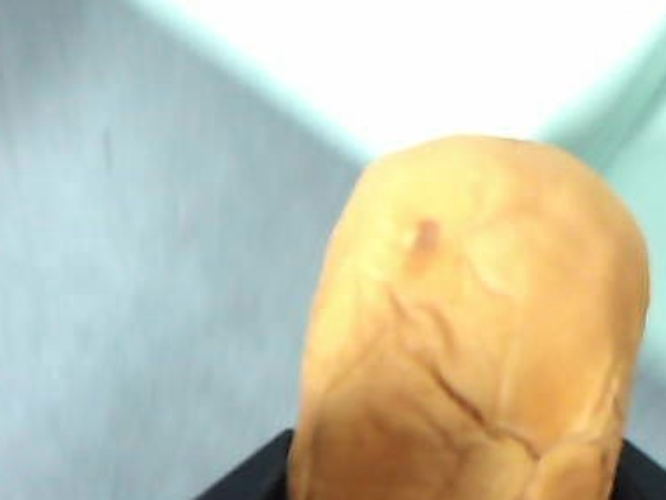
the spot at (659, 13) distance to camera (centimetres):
17
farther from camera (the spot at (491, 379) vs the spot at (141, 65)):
spot at (141, 65)
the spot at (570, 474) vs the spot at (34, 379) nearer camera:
spot at (570, 474)
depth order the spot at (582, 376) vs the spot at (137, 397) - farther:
spot at (137, 397)
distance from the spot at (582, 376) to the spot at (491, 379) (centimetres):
1
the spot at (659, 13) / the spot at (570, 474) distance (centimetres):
12
